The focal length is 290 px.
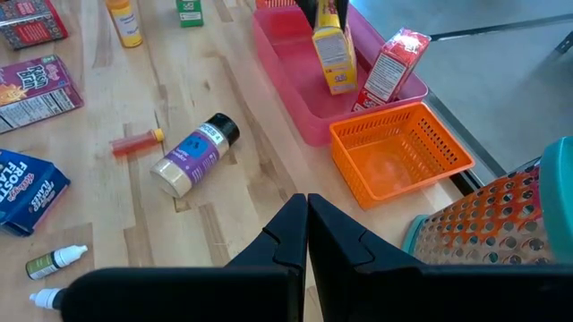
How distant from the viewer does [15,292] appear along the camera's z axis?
10.83 inches

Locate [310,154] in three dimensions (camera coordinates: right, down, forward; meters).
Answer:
(0.037, -0.008, 0.405)

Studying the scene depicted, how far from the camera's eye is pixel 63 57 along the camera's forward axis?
459 mm

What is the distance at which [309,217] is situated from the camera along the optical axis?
8.9 cm

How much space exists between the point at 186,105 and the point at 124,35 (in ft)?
0.56

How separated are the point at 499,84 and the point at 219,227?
2.37 meters

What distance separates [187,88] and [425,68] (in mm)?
2022

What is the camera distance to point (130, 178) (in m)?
0.35

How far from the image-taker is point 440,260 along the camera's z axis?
0.27m

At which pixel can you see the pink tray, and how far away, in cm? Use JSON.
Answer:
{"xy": [300, 106], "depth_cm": 38.2}

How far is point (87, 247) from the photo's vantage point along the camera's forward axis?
30.4cm

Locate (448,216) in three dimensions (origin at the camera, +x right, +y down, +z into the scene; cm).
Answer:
(16.5, 5.7, 28.9)

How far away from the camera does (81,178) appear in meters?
0.35

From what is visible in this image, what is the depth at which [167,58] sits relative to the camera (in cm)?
48.4

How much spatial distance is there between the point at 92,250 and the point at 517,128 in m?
2.22

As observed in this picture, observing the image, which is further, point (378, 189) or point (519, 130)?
point (519, 130)

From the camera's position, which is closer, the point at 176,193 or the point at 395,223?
the point at 176,193

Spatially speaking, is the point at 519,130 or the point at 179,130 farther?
the point at 519,130
